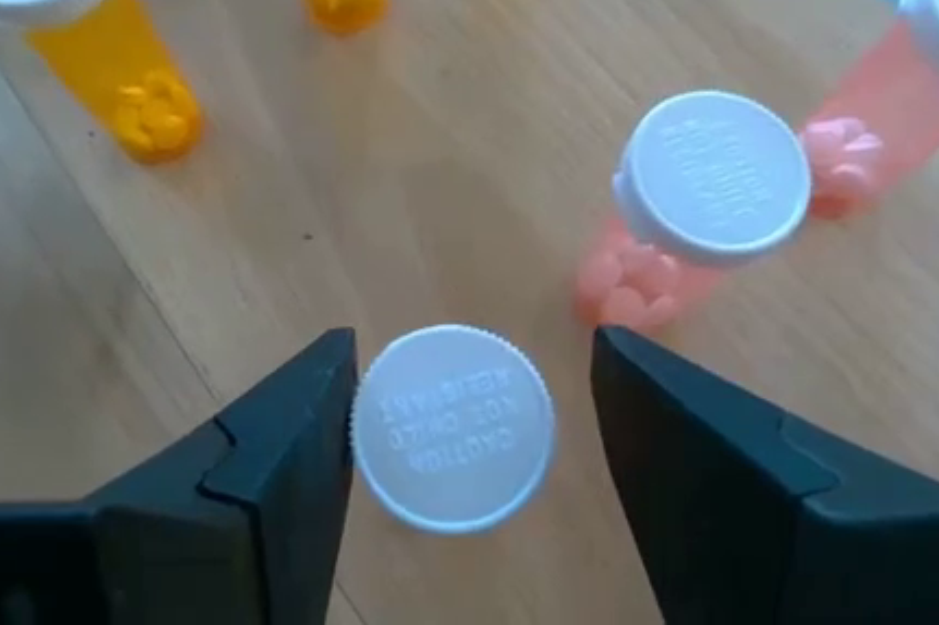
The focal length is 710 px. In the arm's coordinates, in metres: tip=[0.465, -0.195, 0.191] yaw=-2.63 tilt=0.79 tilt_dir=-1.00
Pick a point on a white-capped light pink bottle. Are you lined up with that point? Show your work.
White-capped light pink bottle: pixel (452, 427)
Going straight down, the gripper lands at: (488, 353)
Offset right in the picture ≈ -0.006 m
Offset up in the picture ≈ -0.014 m
Picture right, in the arm's axes = (cos(yaw), sin(yaw)) = (cos(-2.63), sin(-2.63)) = (-0.872, -0.490)
Picture up, in the arm's axes = (-sin(yaw), cos(yaw)) = (0.490, -0.872)
Move = offset right · picture right + offset up · picture up = -0.006 · (-0.872, -0.490) + (-0.014) · (0.490, -0.872) = (-0.002, 0.015) m
Goal = tip + move = (0.465, -0.195) + (-0.002, 0.015) = (0.463, -0.180) m
Distance to move = √((-0.002)² + 0.015²) = 0.015 m
Lined up (within 0.02 m)? 0.015 < 0.02, so yes
